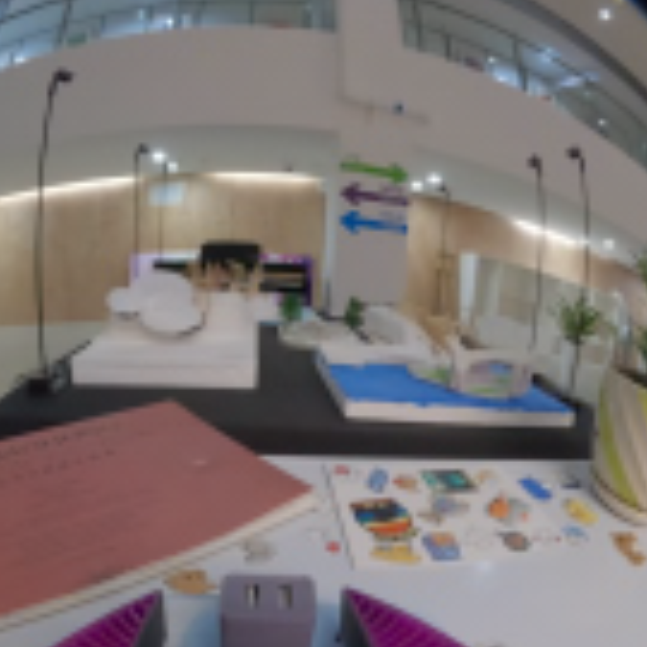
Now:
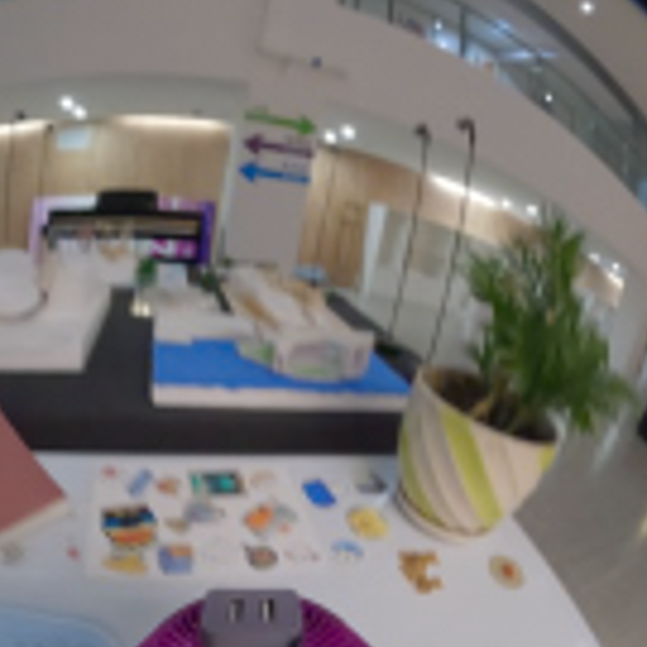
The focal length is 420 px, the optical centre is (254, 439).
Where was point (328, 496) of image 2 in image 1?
[541, 490]
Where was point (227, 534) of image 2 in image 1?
[479, 523]
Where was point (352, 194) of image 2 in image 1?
[442, 243]
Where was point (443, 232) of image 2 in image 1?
[529, 275]
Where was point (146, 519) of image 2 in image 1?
[399, 512]
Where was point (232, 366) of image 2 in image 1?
[411, 386]
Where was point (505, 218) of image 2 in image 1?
[584, 254]
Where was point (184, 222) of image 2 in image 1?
[290, 275]
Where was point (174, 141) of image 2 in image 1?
[267, 196]
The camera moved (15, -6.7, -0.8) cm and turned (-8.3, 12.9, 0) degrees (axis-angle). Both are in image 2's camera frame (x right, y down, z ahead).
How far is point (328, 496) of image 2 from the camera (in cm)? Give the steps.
In image 1: (541, 490)
Lens distortion: too large to triangulate
Depth by eye ≈ 46.6 cm
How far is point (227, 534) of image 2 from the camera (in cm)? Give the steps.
In image 1: (479, 523)
Lens distortion: too large to triangulate
Depth by eye ≈ 39.4 cm
